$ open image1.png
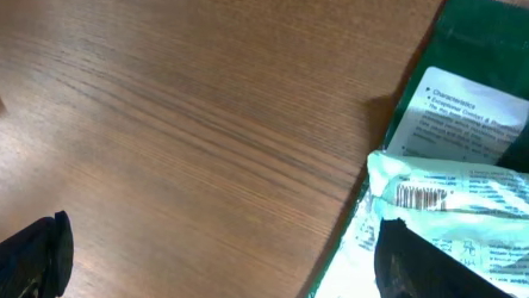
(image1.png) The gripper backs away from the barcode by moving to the left.
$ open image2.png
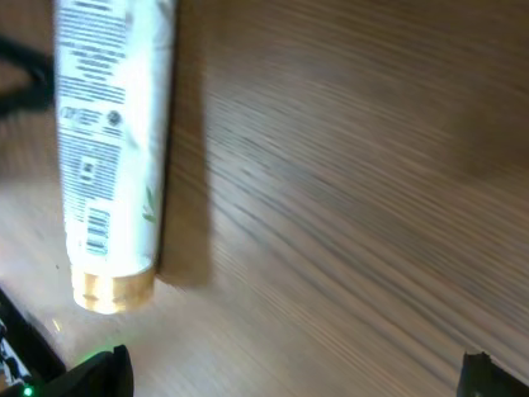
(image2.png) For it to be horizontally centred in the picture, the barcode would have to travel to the right.
